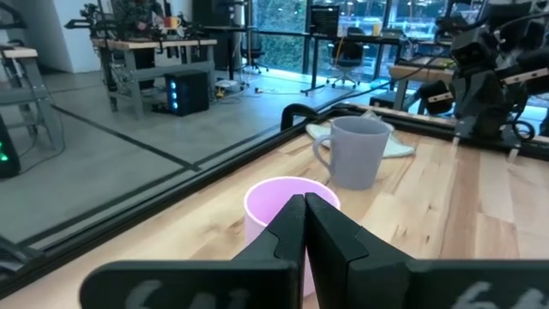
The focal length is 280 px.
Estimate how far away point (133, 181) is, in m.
1.969
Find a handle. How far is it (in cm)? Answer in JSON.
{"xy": [322, 137], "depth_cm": 42.7}
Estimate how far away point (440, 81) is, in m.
0.489
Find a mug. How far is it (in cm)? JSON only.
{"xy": [358, 136], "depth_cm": 39.4}
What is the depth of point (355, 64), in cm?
403.2
